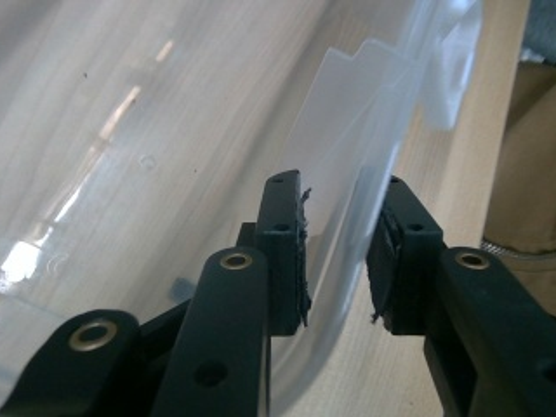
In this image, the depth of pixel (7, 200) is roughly 16.2cm.
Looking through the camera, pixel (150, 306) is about 15.9cm away.
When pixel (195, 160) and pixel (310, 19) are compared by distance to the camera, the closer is pixel (195, 160).
